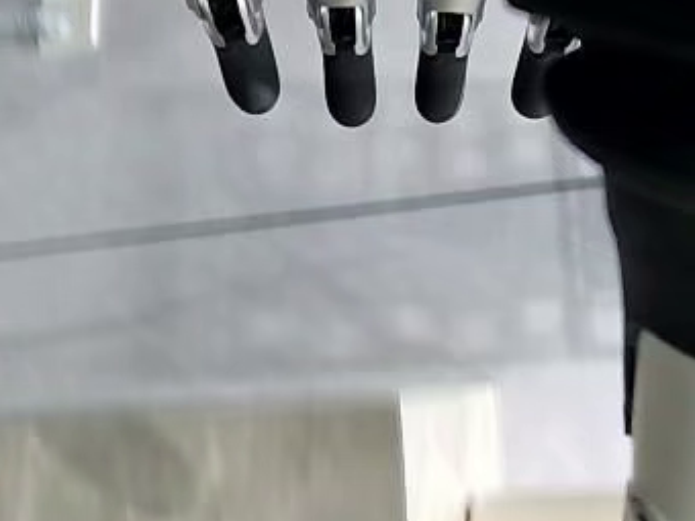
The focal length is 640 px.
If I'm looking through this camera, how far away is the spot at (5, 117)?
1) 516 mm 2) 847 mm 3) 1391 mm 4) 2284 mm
2
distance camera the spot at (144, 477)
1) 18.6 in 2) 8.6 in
2
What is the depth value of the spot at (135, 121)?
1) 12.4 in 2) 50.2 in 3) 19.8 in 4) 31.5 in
4
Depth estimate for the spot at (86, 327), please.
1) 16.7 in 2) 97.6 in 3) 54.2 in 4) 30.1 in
4
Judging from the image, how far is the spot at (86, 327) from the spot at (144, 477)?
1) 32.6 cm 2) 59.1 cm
2
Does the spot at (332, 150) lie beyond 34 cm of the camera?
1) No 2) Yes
2
